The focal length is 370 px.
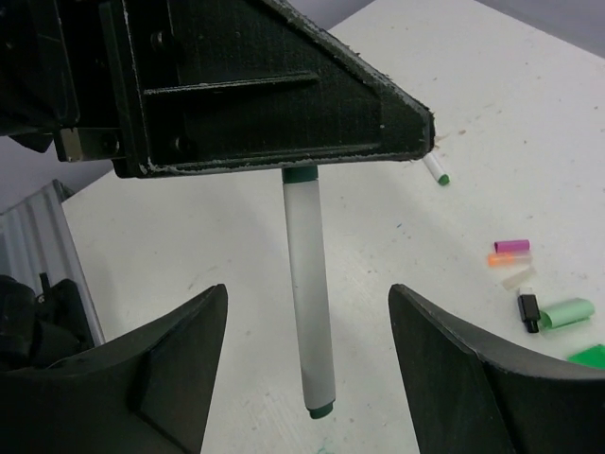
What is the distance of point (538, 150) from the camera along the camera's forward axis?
42.1cm

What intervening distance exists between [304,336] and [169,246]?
384mm

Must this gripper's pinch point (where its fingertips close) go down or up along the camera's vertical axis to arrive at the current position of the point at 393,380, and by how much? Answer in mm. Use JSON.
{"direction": "down", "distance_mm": 118}

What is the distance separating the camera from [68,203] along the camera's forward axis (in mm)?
552

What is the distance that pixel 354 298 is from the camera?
386 millimetres

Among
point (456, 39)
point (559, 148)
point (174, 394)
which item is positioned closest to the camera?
point (174, 394)

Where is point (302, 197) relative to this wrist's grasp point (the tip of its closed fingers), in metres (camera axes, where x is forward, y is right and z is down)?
(-0.026, -0.001, -0.030)

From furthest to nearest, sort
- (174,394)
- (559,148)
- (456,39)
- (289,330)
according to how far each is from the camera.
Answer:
(456,39)
(559,148)
(289,330)
(174,394)

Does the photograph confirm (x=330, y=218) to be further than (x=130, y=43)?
Yes

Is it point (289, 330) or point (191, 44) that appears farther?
point (289, 330)

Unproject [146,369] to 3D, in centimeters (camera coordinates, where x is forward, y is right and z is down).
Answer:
(7.6, -3.4, 2.8)

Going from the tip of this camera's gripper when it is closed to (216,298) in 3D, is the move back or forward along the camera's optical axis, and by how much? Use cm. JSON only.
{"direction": "back", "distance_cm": 1.8}

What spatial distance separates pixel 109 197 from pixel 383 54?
0.458 m

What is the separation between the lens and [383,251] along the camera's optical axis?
40.4cm

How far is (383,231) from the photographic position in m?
0.415

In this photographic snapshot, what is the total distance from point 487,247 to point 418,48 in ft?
1.085

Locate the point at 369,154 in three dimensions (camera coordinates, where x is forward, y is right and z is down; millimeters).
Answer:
(102, 16, -21)

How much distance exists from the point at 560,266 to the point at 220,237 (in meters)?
0.368

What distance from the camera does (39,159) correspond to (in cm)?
54.0

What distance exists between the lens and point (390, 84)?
9.7 centimetres

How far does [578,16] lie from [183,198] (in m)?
0.584

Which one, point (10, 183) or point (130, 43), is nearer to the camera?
point (130, 43)

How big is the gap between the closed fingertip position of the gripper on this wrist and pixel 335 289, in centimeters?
25.1

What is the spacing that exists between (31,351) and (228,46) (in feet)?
1.245

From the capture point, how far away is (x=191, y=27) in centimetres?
10.7

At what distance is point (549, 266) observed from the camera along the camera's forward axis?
357 mm

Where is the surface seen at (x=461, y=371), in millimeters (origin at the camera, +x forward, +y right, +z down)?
(78, 32, 29)
